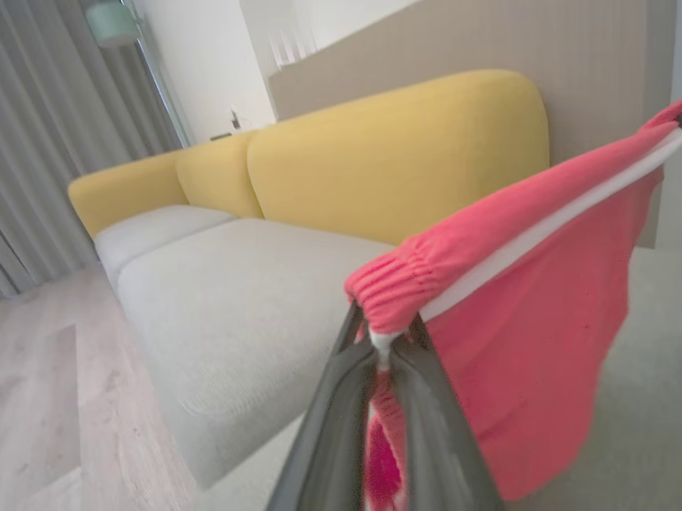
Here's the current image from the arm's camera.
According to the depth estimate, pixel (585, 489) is 0.2 metres from the camera.
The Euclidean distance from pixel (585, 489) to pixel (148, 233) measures 1.8 metres.
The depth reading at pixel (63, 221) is 2.9 metres.
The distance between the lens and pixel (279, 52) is 1.7 metres.
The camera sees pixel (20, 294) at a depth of 2.7 metres.
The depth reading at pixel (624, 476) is 0.2 metres.
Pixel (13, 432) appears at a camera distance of 1.1 metres.
